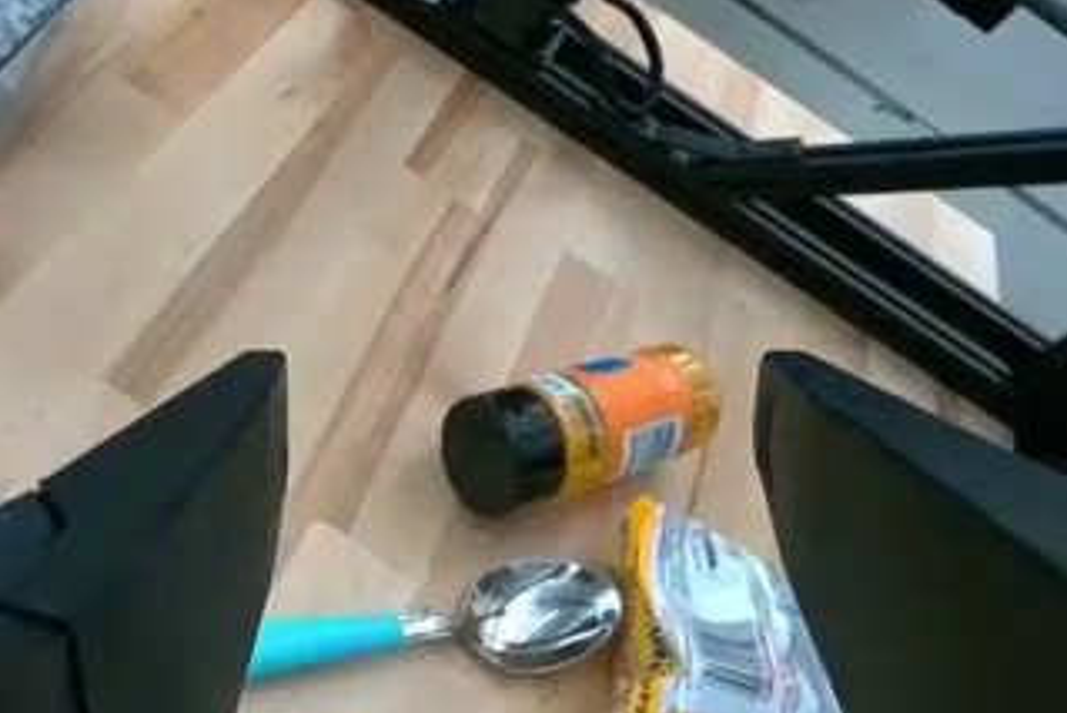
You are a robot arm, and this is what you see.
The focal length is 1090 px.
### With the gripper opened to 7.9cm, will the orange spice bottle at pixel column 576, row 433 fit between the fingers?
yes

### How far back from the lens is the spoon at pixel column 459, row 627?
36.7cm

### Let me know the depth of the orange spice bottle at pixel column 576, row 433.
39.1cm

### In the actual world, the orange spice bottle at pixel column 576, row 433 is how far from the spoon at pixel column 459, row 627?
7.8cm

